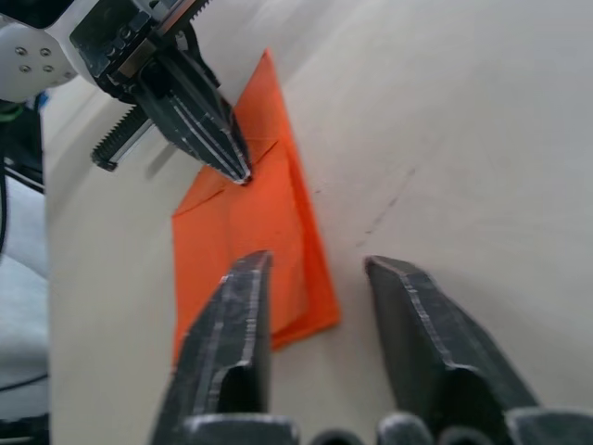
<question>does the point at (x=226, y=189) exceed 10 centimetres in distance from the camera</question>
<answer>Yes</answer>
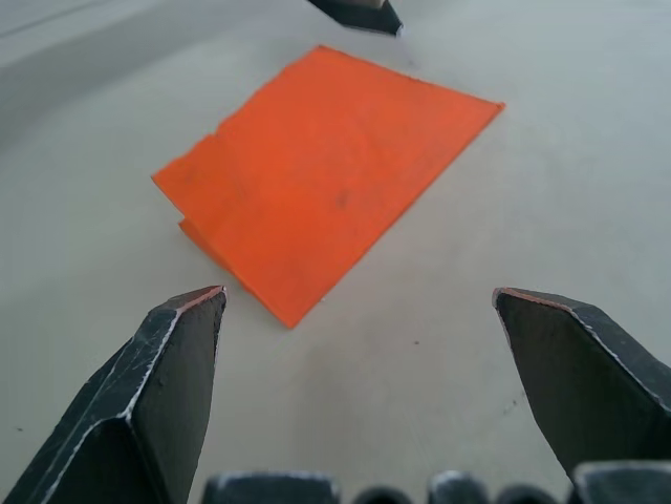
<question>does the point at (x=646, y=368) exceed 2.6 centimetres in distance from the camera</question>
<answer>Yes</answer>
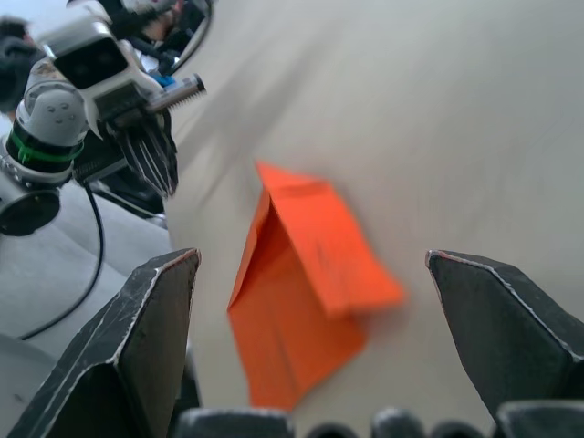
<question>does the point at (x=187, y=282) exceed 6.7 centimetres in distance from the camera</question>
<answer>Yes</answer>
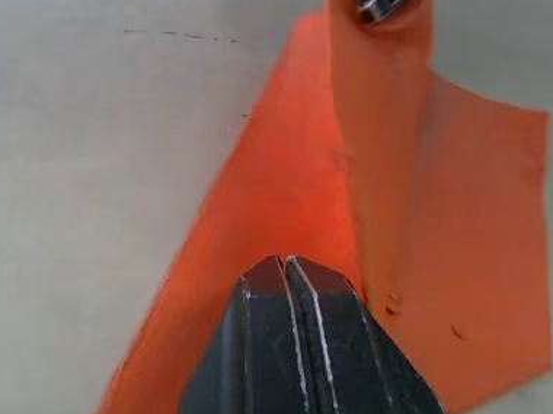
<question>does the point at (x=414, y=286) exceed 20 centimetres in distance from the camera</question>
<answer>No</answer>
